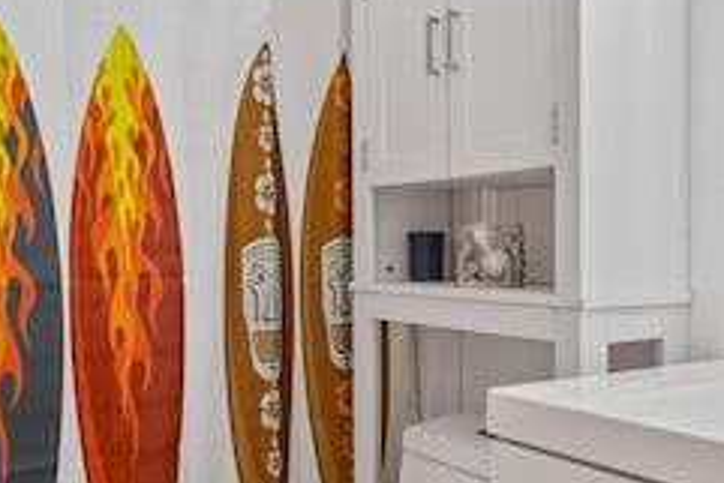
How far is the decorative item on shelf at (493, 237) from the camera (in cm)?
180.5
